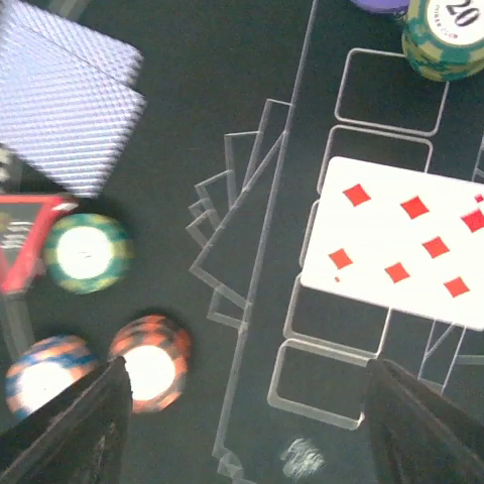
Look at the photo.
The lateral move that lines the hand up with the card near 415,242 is 3 in right.
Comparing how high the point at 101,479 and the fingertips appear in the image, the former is lower.
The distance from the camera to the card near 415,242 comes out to 7 in.
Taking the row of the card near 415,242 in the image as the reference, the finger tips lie below it.
